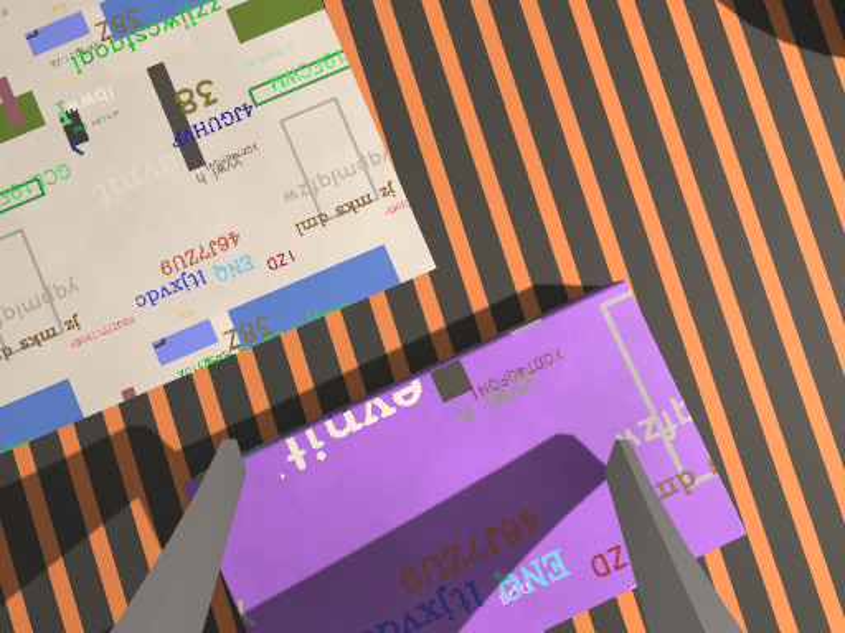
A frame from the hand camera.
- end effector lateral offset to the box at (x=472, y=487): right 0.014 metres
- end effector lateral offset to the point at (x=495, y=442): right 0.021 metres
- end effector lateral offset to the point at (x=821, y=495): right 0.134 metres
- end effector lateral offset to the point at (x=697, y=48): right 0.095 metres
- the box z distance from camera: 0.154 metres
